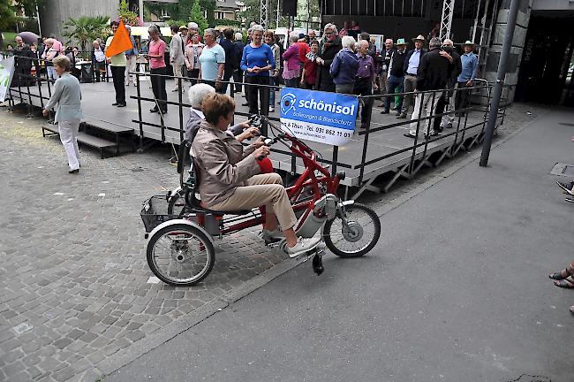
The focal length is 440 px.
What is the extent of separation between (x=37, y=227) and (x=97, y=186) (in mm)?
1644

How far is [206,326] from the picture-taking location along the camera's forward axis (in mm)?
3551

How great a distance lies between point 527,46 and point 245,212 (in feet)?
66.9

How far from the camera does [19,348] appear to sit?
326cm

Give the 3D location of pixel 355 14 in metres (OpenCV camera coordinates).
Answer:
(3.18, -8.17, 20.47)

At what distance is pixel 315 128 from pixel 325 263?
204 cm

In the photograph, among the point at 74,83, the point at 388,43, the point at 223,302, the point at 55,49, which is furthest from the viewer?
the point at 55,49

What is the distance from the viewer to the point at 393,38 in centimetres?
1952

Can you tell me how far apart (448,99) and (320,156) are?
571 cm

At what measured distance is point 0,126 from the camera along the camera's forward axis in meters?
11.0

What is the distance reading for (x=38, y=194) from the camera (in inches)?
252

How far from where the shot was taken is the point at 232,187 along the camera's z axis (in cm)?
398

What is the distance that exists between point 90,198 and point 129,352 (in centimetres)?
371

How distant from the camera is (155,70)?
400 inches

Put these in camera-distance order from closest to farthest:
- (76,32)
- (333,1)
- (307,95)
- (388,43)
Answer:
(307,95) → (388,43) → (333,1) → (76,32)

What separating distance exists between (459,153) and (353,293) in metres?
6.90

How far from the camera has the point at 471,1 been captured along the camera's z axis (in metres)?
16.0

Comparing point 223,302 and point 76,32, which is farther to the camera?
point 76,32

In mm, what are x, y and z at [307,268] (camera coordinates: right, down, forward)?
(213, 794, 4535)

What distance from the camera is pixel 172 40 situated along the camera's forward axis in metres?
10.5

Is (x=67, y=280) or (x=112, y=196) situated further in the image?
(x=112, y=196)

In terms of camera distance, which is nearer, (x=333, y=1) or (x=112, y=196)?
(x=112, y=196)

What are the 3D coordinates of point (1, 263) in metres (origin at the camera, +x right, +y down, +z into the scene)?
(-2.89, 0.73, 4.47)
